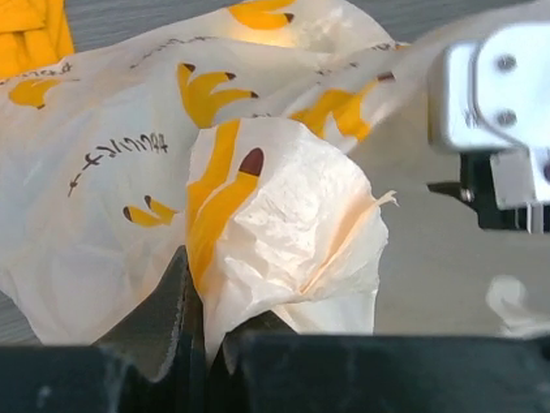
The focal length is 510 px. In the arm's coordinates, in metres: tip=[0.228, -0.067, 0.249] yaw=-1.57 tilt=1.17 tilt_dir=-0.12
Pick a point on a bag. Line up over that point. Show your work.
Bag: at (279, 223)
Going straight down, the gripper lands at: (203, 256)
Gap right in the picture ≈ 0.000 m
Gap up in the picture ≈ -0.002 m
Picture right, in the arm's axes = (cos(yaw), sin(yaw)) = (cos(-1.57), sin(-1.57)) = (0.001, -1.000)
Picture up, in the arm's axes = (-sin(yaw), cos(yaw)) = (1.000, 0.001)
Move = gap right · picture right + gap up · picture up = 0.000 · (0.001, -1.000) + (-0.002) · (1.000, 0.001) = (-0.002, 0.000) m
Target = tip + move = (0.228, -0.067) + (-0.002, 0.000) = (0.226, -0.067) m
Length of the move = √((-0.002)² + 0.000²) = 0.002 m
Lined up before moving (within 0.02 m)? 0.002 < 0.02, so yes
